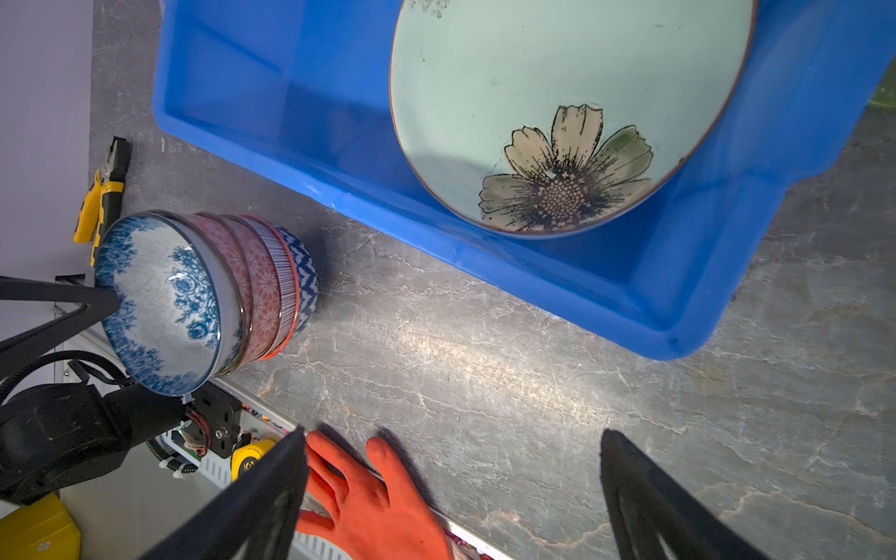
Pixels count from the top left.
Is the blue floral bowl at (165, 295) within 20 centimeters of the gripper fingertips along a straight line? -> No
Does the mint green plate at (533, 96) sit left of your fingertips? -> No
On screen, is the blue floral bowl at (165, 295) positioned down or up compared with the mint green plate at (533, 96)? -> Down
